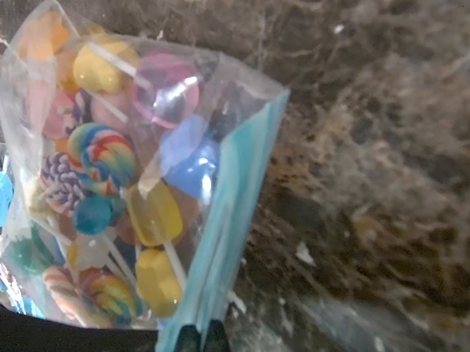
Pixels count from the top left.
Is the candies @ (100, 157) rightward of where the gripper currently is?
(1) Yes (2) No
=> 2
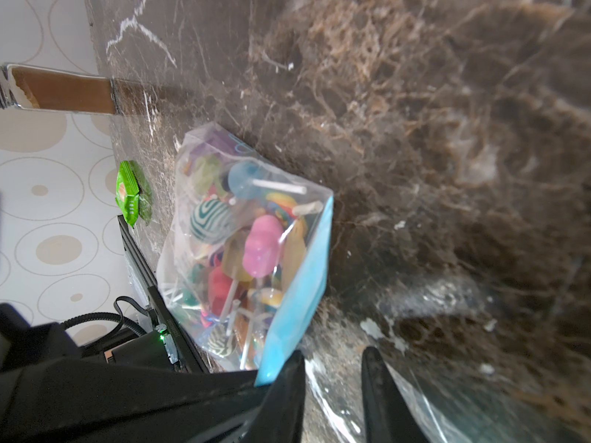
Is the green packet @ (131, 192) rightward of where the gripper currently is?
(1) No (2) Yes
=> 1
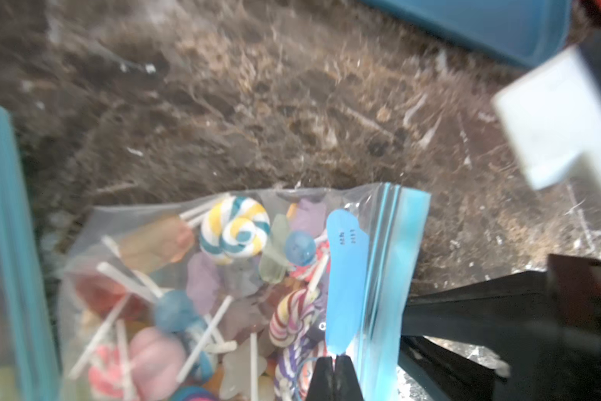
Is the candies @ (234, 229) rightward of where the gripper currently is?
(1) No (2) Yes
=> 1
